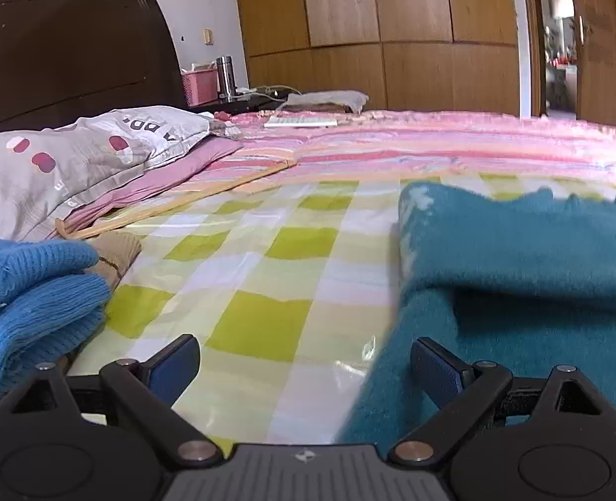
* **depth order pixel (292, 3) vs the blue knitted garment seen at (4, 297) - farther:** Pixel (292, 3).
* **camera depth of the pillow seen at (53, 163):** 407 millimeters.
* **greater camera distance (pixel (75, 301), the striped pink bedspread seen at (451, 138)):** The striped pink bedspread seen at (451, 138).
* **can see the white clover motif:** No.
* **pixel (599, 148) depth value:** 594 millimeters.
